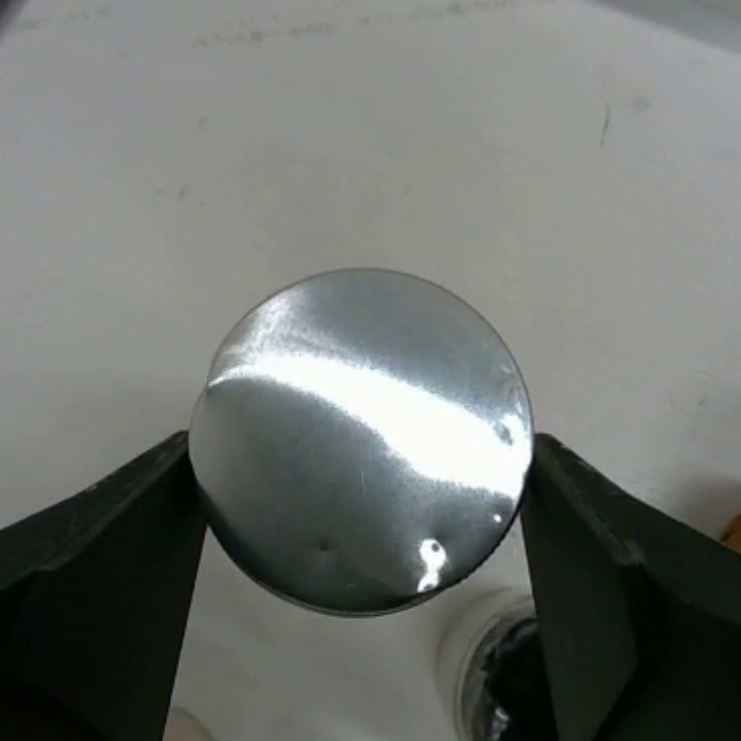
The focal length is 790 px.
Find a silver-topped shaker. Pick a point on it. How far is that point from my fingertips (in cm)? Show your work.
Where the fingertips would meet: pixel (364, 452), depth ≈ 14.9 cm
Silver-topped shaker: pixel (364, 414), depth ≈ 13.1 cm
Forward = object depth − fingertip depth = 13.1 − 14.9 = -1.8 cm
Right of the fingertips ≈ 0.1 cm
Down from the fingertips ≈ -0.8 cm
Straight-line distance = √(forward² + right² + down²) = √((-1.8)² + 0.1² + (-0.8)²) = 2.0 cm
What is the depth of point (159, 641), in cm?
11.7
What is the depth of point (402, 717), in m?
0.302
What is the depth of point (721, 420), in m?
0.331
